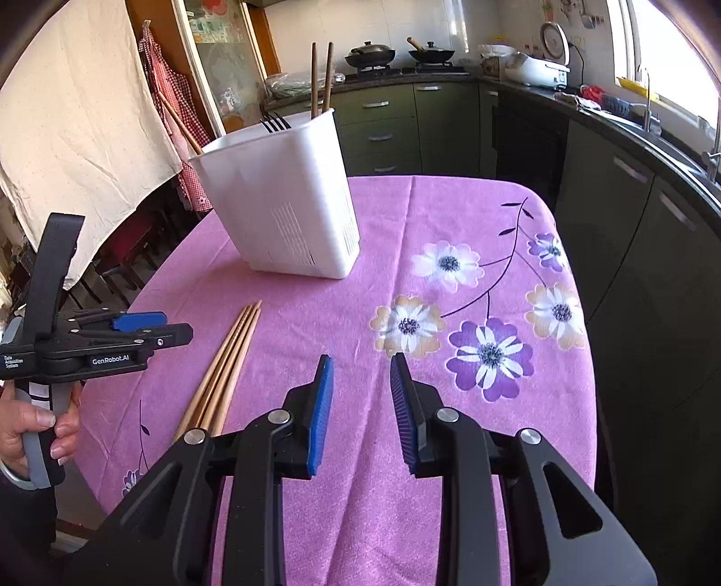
Q1. Estimate how far from the lens the spot at pixel x=463, y=166 is. Measure in centimeters. Roughly is fine.
A1. About 160 centimeters

Q2. Compute the norm of the vector from the spot at pixel x=313, y=493 to the spot at pixel x=416, y=415. Measure in centimeters. Roughly is fine.
A2. About 13 centimeters

Q3. Pick the nearer of the spot at pixel x=313, y=493 and the spot at pixel x=189, y=249.
A3. The spot at pixel x=313, y=493

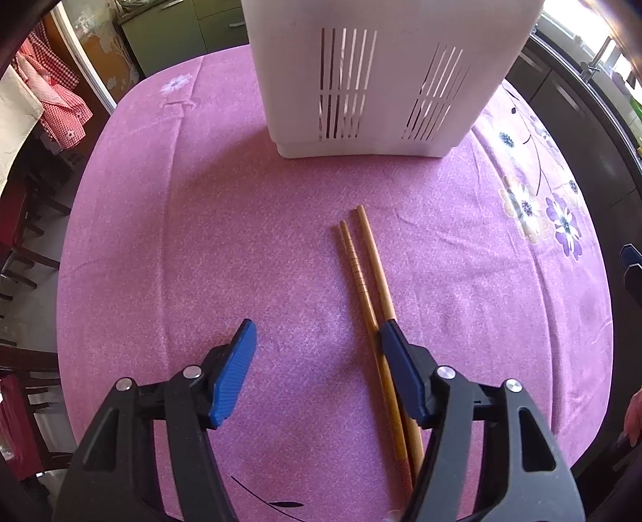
Q4. Estimate how far from the lens the spot at pixel x=399, y=71 is. Measure in centimeters. Roughly is fine.
A4. About 9 centimeters

Q5. Compute the norm of the vector from the spot at pixel x=481, y=354 to the spot at pixel x=399, y=71. Measure in centimeters. Roughly is fine.
A5. About 17 centimeters

Q6. Pick the nearer of the spot at pixel x=176, y=429 and the spot at pixel x=481, y=354.
A6. The spot at pixel x=176, y=429

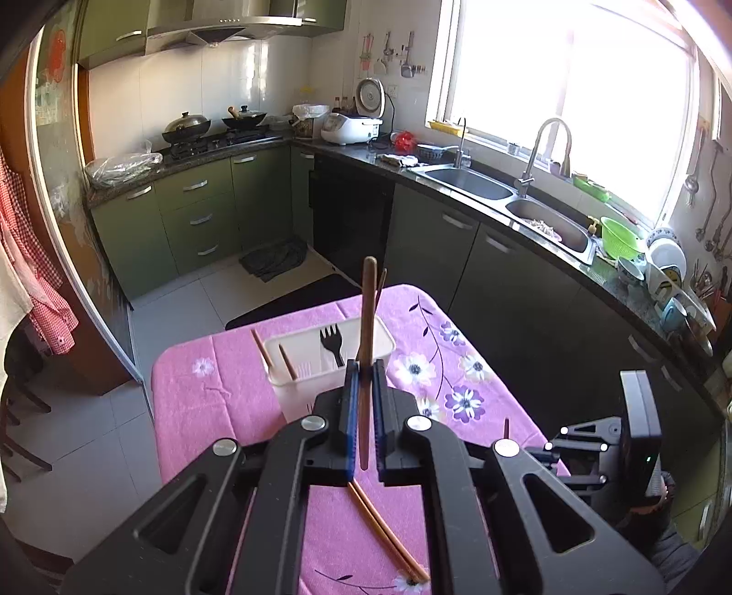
Q7. Estimate how far from the lens the spot at pixel x=158, y=344 is. Measure in centimeters. Roughly is fine.
A7. About 124 centimeters

Q8. Compute the norm of the vector from the spot at pixel x=152, y=201 to the spot at pixel x=403, y=441. Measure in centimeters. Roughly is fine.
A8. About 166 centimeters

Q9. Pick the nearer of the spot at pixel x=181, y=390 and the spot at pixel x=375, y=513.
A9. The spot at pixel x=375, y=513

